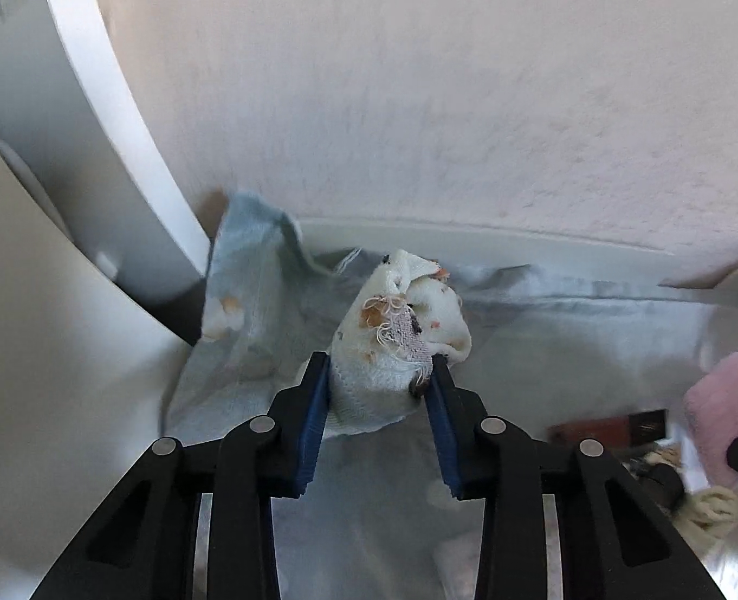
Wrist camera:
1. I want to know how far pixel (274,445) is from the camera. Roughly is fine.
About 3 in.
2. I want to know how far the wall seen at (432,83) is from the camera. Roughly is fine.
About 5 in.
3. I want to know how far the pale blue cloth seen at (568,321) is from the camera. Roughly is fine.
About 8 in.
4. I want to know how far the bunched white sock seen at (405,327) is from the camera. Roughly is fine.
About 5 in.
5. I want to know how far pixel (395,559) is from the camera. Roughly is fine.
About 5 in.
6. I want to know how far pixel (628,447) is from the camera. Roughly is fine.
About 5 in.
